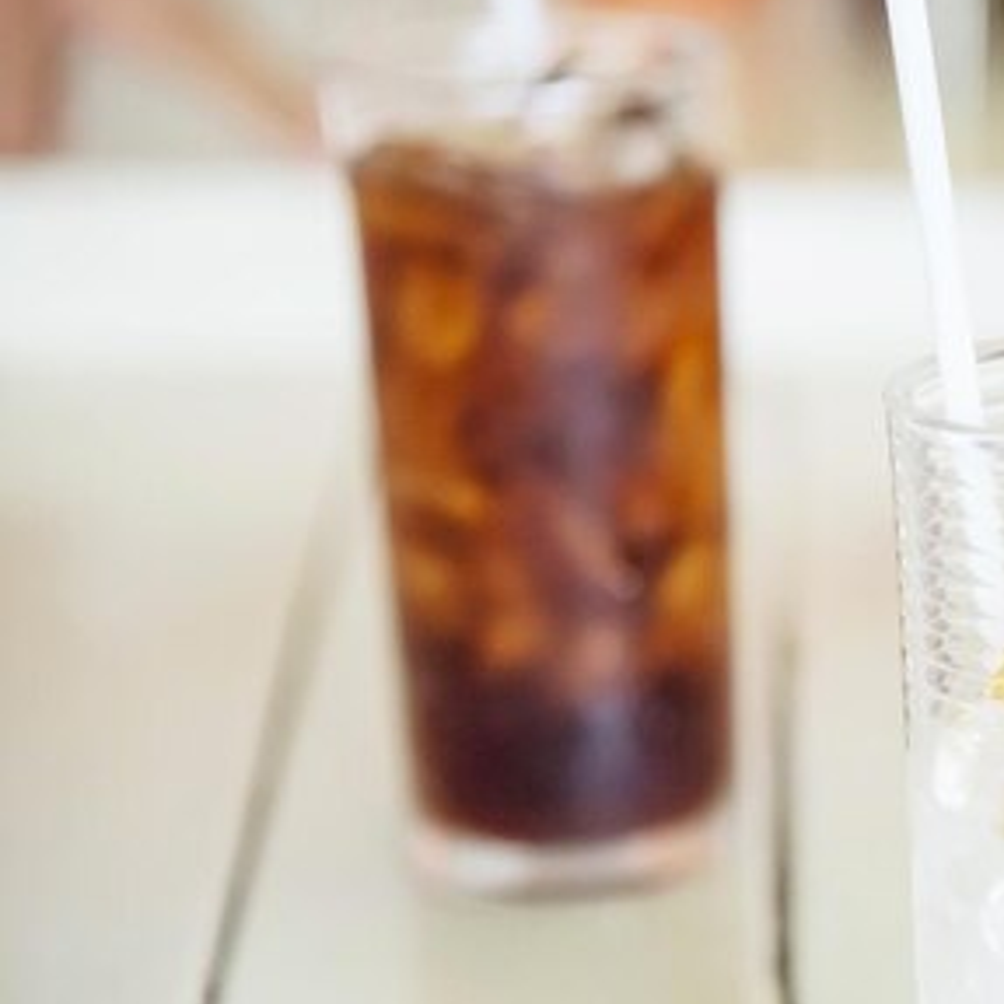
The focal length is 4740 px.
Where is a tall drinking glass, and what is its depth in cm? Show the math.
Pixel: (547, 439)
Endpoints: (526, 47), (575, 886)
Span in pixels = sqrt((575 - 526)^2 + (886 - 47)^2) = 840 px
Actual span ≈ 14.2 cm
Distance = focal length * actual span / span in pixels = 4740 * 14.2 / 840 = 80.1 cm
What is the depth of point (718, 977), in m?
0.780
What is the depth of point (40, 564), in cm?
93.0
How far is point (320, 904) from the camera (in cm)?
80.2
